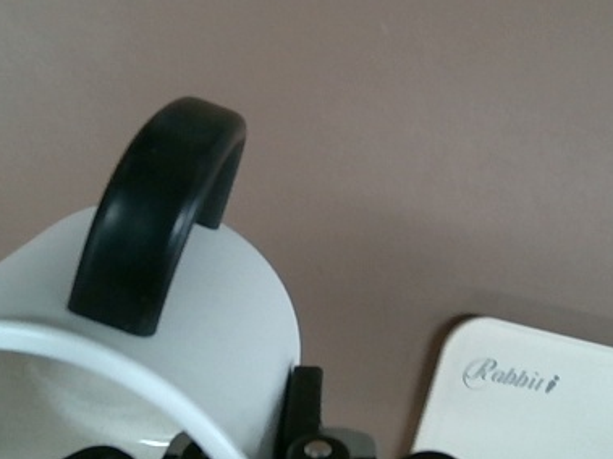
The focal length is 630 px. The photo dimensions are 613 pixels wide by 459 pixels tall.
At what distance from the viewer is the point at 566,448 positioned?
1.789 ft

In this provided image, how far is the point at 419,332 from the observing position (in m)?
0.506

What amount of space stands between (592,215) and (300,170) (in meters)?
0.254

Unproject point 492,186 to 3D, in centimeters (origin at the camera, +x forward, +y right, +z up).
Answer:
(50.0, 15.0, 3.5)

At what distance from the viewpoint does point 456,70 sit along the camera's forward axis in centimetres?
48.0

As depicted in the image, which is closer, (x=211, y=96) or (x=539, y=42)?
(x=211, y=96)

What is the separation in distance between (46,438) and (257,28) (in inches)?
13.35

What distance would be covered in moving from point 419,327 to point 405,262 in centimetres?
5.5

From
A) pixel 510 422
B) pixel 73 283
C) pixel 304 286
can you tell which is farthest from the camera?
pixel 510 422

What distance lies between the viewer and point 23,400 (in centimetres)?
17.7

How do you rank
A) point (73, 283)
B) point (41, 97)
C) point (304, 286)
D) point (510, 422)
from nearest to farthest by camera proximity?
point (73, 283) → point (41, 97) → point (304, 286) → point (510, 422)

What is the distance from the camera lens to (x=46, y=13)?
0.419 metres

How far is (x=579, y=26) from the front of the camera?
0.494m

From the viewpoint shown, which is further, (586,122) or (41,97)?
(586,122)

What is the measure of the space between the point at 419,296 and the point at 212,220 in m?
0.367

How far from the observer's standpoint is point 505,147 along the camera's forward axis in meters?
0.497

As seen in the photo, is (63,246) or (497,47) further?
(497,47)

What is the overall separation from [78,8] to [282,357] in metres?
0.361

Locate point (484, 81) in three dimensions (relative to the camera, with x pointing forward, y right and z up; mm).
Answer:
(486, 141, 117)

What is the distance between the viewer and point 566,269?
52.4cm

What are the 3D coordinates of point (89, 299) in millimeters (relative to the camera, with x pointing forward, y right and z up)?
(106, -36, -12)

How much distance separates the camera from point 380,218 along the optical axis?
0.486 m

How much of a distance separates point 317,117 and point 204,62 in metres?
0.091
